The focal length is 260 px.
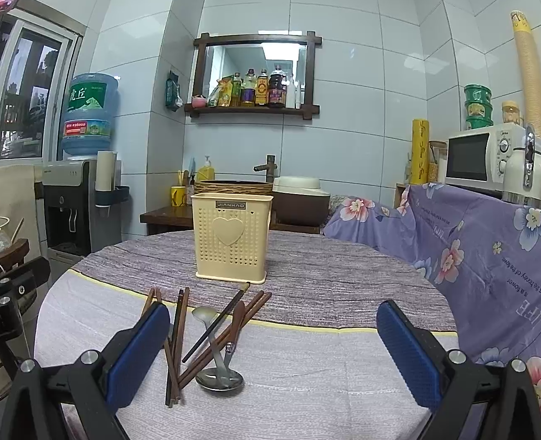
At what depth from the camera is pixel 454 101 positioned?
37.80 inches

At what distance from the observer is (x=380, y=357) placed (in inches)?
9.88

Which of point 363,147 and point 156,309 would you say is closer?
point 156,309

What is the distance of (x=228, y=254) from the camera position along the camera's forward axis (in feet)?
1.49

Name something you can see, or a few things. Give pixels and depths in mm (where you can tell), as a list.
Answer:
- flowered cloth (523, 261)
- microwave (481, 158): 709 mm
- chopsticks (175, 346): 259 mm
- spoon (222, 376): 221 mm

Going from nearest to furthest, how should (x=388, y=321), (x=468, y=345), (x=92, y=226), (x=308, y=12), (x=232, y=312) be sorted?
(x=388, y=321) → (x=232, y=312) → (x=468, y=345) → (x=92, y=226) → (x=308, y=12)

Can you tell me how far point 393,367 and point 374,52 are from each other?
164.7 centimetres

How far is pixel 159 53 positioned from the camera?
97.4cm

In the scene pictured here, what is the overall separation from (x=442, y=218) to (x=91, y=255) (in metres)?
1.17

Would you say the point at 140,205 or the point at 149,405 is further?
the point at 140,205

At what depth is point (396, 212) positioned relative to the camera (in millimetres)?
1000

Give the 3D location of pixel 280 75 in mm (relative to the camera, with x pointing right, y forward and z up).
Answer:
(54, 1234, 779)

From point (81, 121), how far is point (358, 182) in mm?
1456

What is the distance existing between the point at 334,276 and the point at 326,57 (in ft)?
4.41

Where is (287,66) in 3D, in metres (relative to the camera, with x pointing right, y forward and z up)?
(0.100, 1.325, 0.910)

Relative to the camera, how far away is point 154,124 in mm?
1096

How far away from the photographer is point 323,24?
1234 mm

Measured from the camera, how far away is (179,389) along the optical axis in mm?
197
